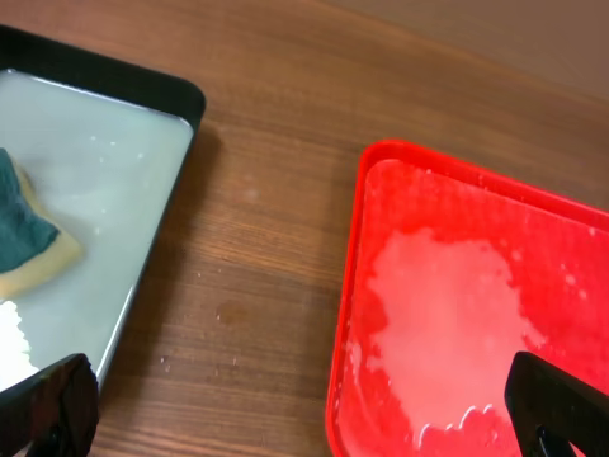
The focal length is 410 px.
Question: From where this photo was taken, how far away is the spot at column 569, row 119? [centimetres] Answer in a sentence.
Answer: Measured from the camera, the spot at column 569, row 119 is 52.8 cm away.

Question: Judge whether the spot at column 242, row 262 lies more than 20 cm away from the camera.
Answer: Yep

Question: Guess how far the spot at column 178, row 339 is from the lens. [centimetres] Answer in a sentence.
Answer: The range from the camera to the spot at column 178, row 339 is 27.3 cm.

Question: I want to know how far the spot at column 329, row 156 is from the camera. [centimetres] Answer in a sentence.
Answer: The spot at column 329, row 156 sits 38.8 cm from the camera.

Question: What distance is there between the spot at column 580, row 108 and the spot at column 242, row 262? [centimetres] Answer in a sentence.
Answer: The Euclidean distance from the spot at column 580, row 108 to the spot at column 242, row 262 measures 51.4 cm.

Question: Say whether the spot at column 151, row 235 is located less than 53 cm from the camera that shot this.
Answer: Yep

